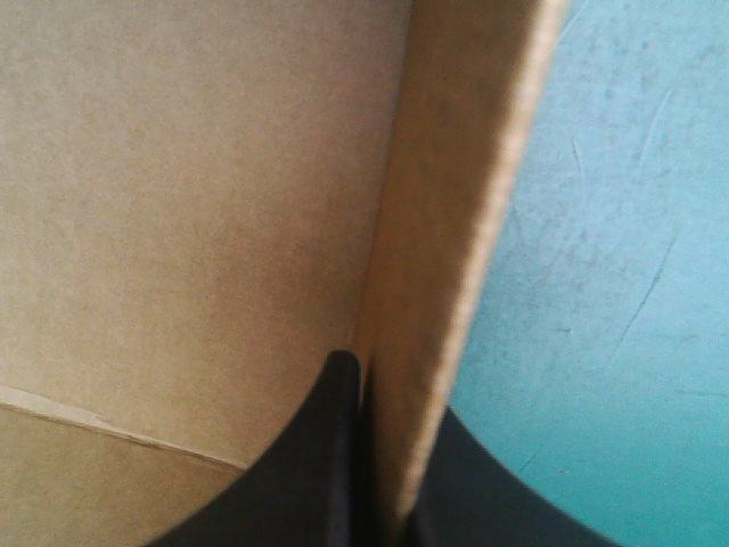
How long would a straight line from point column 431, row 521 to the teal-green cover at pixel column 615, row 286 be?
6.8 inches

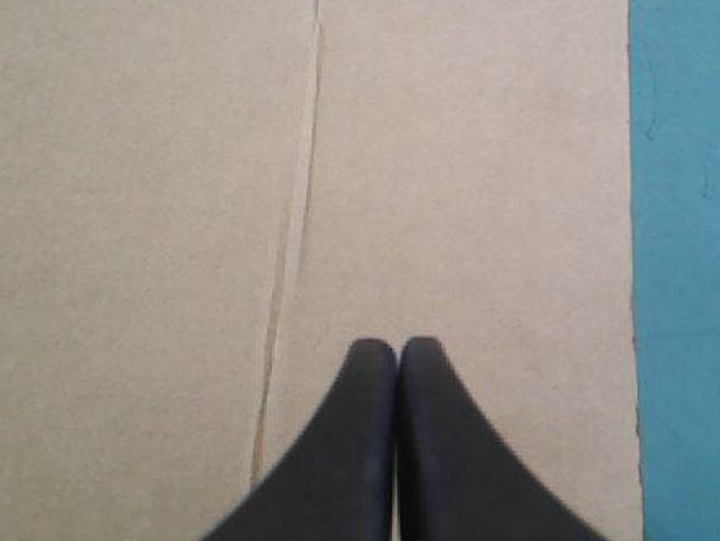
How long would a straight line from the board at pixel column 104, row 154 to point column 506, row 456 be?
8.1 inches

